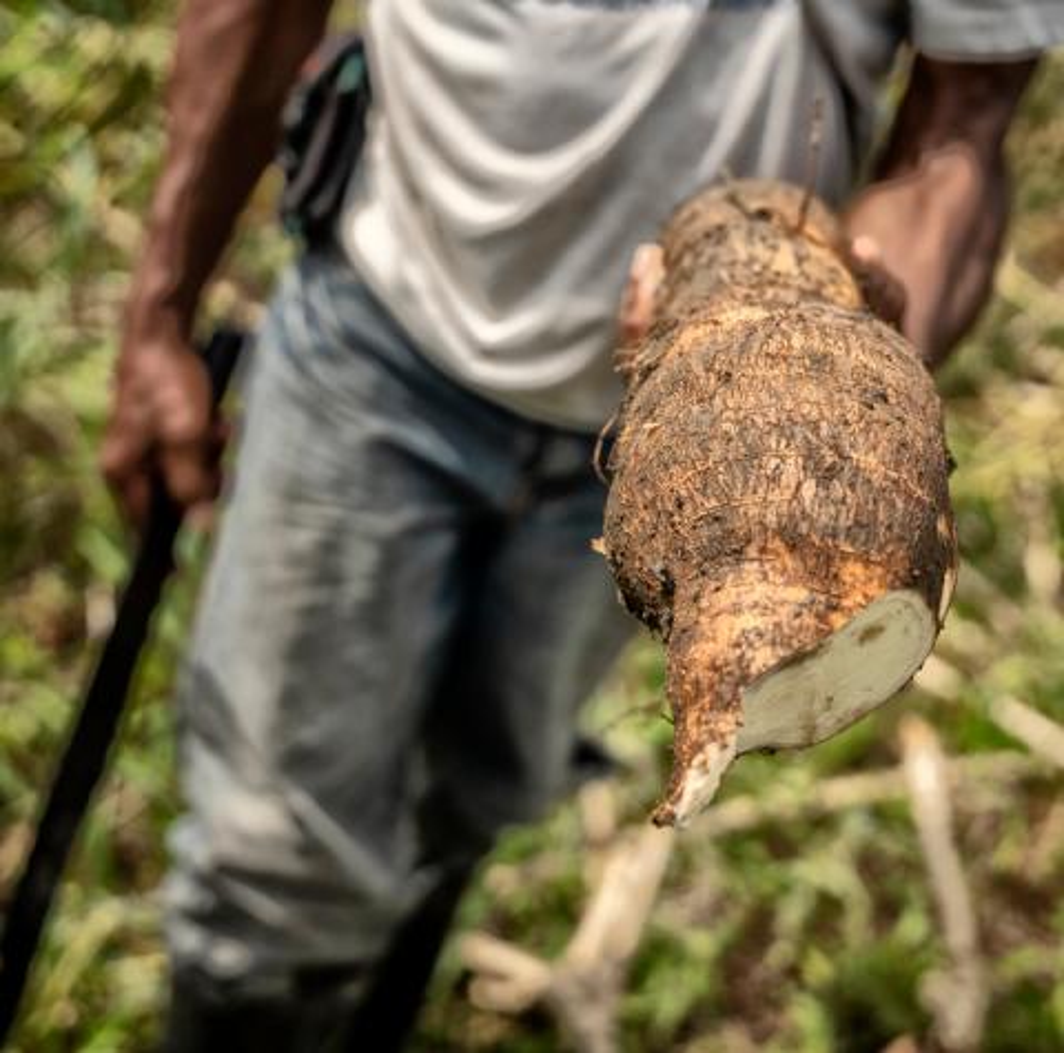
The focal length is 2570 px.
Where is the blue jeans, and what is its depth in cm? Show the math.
Pixel: (375, 641)
Opposite edges: (282, 980), (435, 369)
Size in pixels = √((435 - 282)² + (980 - 369)²) = 630 px
Real size ≈ 45.3 cm
Distance from the camera = focal length · real size / size in pixels = 2570 · 45.3 / 630 = 184.8 cm
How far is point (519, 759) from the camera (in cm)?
200.1
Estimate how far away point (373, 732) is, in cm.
187.1
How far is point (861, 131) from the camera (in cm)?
170.5
